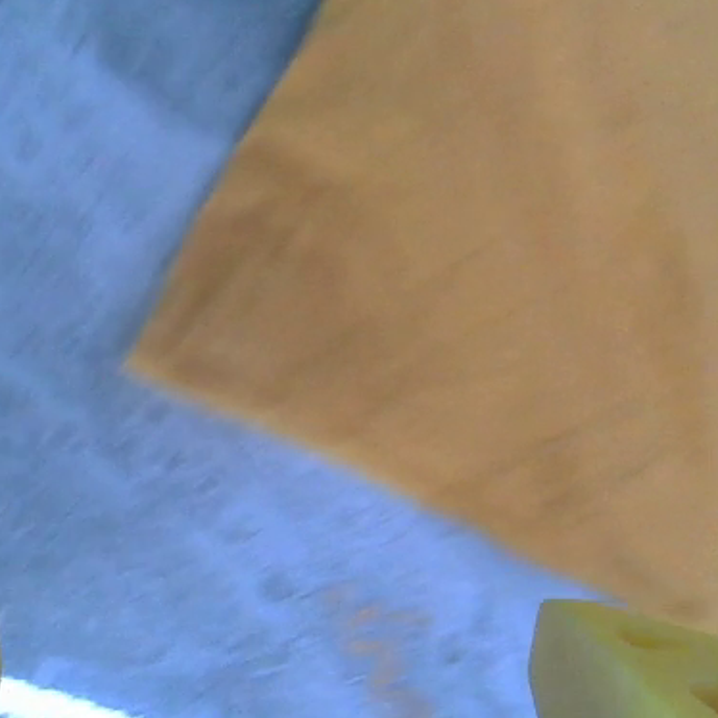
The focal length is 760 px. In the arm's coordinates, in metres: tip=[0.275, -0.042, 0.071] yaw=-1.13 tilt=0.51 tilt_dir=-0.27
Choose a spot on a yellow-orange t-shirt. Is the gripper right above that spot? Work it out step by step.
Yellow-orange t-shirt: at (551, 242)
Spot straight below the gripper: (166, 522)
Offset right in the image ≈ 0.086 m
Offset up in the image ≈ 0.054 m
Image right, in the arm's axes = (cos(yaw), sin(yaw)) = (cos(-1.13), sin(-1.13)) = (0.427, -0.904)
Image up, in the arm's axes = (-sin(yaw), cos(yaw)) = (0.904, 0.427)
Move = offset right × image right + offset up × image up = 0.086 × (0.427, -0.904) + 0.054 × (0.904, 0.427) = (0.086, -0.055) m
New position = tip + move = (0.275, -0.042) + (0.086, -0.055) = (0.361, -0.097) m
Distance to move = √(0.086² + (-0.055)²) = 0.102 m
Lined up (within 0.02 m)? 0.102 ≥ 0.02, so no
